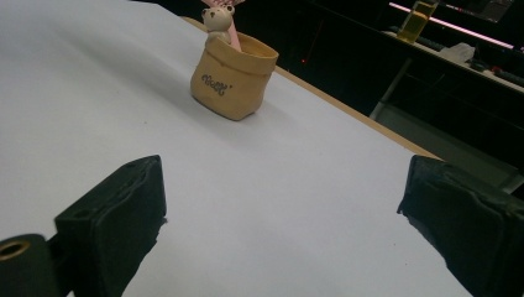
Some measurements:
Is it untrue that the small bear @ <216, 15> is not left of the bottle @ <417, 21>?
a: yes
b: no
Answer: a: yes
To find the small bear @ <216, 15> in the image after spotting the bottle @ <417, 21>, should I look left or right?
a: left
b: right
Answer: a: left
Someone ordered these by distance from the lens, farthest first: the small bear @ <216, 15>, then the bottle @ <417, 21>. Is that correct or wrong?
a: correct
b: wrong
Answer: b: wrong
